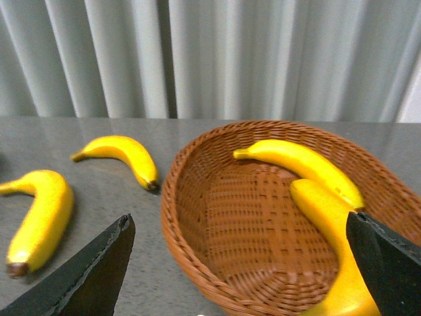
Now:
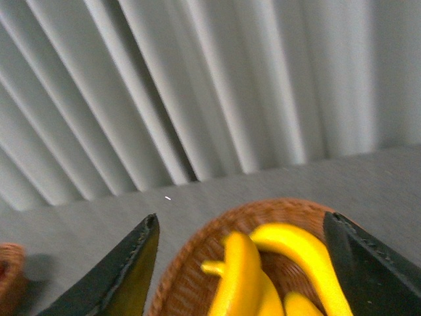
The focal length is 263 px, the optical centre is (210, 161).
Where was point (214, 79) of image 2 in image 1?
[227, 17]
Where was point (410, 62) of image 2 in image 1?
[377, 54]
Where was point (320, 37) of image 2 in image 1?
[322, 11]
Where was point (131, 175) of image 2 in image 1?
[106, 98]
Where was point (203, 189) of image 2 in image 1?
[184, 124]
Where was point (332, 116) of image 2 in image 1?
[309, 86]
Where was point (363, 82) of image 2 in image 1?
[342, 59]
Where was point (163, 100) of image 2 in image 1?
[171, 23]
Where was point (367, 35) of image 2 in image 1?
[357, 19]
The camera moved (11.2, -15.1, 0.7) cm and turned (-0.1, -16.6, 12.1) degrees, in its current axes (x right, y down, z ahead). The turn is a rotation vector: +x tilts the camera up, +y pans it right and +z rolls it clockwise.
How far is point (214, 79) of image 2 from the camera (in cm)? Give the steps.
Same point in image 1: (227, 17)
Lens distortion: small
Corrected for the turn = (227, 17) rotated by (0.1, 16.6, -12.1) degrees = (273, 1)
Parallax in y = 1 - 79 = -78 px
Pixels from centre = 1 - 161 = -160 px
Depth = (focal length * move down - pixels from centre * move ahead) / parallax = (263 * (-15.1) - (-160) * 0.7) / (-78) = (-3971.3 - (-112)) / (-78) = -3859.3 / (-78) = 49.5 cm
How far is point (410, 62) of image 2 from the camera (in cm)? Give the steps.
Same point in image 1: (377, 54)
Lens distortion: small
Corrected for the turn = (377, 54) rotated by (0.1, 16.6, -12.1) degrees = (474, -26)
Parallax in y = -26 - 62 = -88 px
Pixels from centre = -26 - 161 = -187 px
Depth = (focal length * move down - pixels from centre * move ahead) / parallax = (263 * (-15.1) - (-187) * 0.7) / (-88) = (-3971.3 - (-130.9)) / (-88) = -3840.4 / (-88) = 43.6 cm
